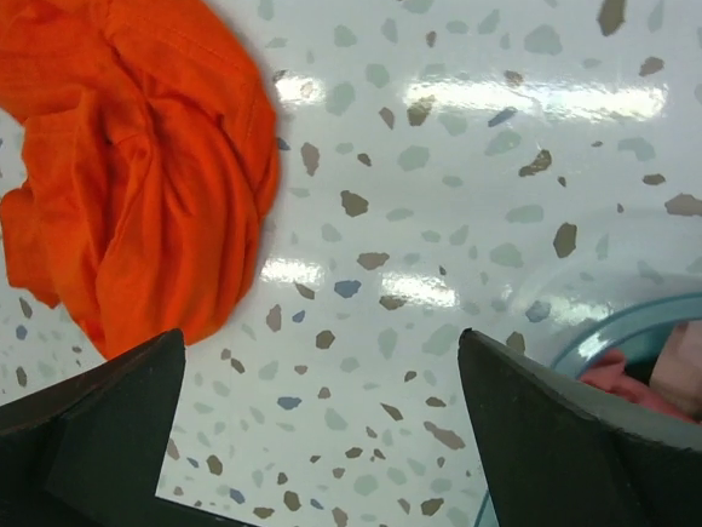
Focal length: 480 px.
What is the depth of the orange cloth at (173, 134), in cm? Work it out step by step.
Physical span ≈ 16.6 cm
Opposite edges: (24, 183), (269, 103)
Span in pixels = √((269 - 24)² + (183 - 103)²) = 258 px
Distance from the camera = focal length · physical span / span in pixels = 480 · 16.6 / 258 = 30.9 cm
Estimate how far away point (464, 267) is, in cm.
29.7
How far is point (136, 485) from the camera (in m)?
0.11
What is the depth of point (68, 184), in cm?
29.9
